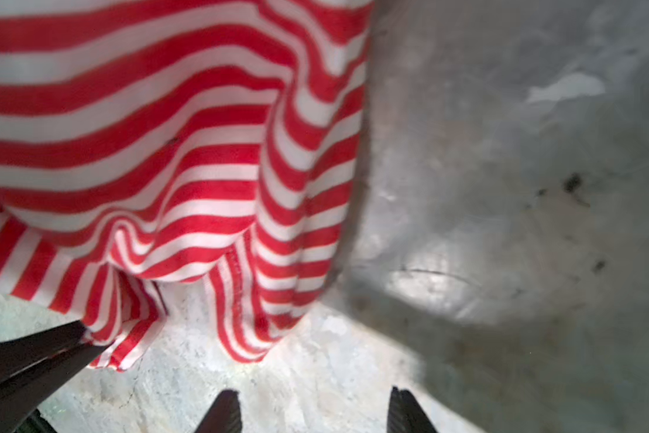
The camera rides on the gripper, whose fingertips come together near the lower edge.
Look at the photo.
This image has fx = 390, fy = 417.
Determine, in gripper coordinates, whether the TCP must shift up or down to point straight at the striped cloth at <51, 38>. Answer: Up
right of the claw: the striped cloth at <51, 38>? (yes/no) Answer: No
